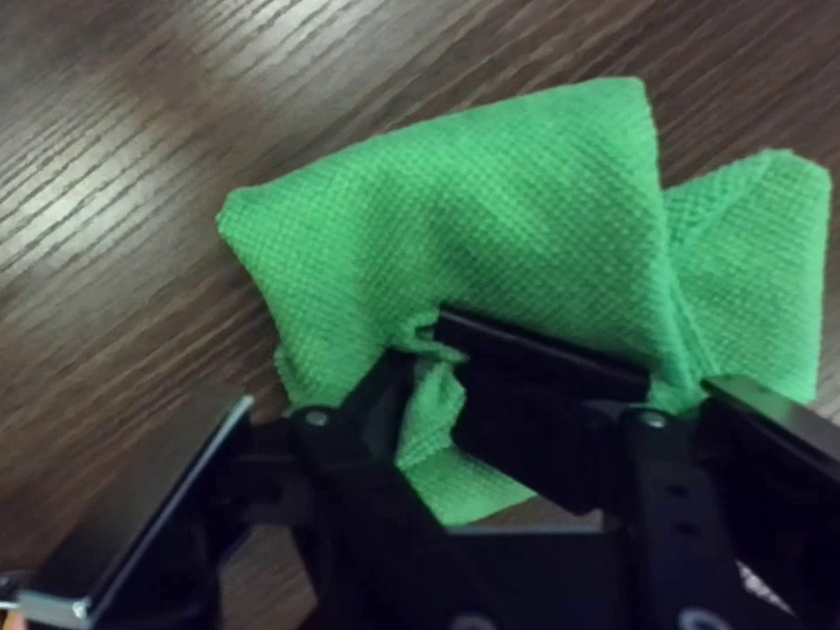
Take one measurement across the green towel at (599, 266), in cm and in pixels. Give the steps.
Physical size ≈ 12.0 cm
Edges: (281, 379), (832, 184)
Size in the image = sqrt((832 - 281)^2 + (379 - 184)^2) = 584 px
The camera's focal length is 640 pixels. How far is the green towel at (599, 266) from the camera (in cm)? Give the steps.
Depth = focal length * physical size / size in the image = 640 * 12.0 / 584 = 13.2 cm
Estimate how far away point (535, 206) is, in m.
0.127
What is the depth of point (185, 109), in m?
0.165
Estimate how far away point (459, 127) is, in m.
0.134
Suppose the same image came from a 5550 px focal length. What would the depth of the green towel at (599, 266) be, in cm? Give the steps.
Depth = focal length * physical size / size in the image = 5550 * 12.0 / 584 = 114.0 cm
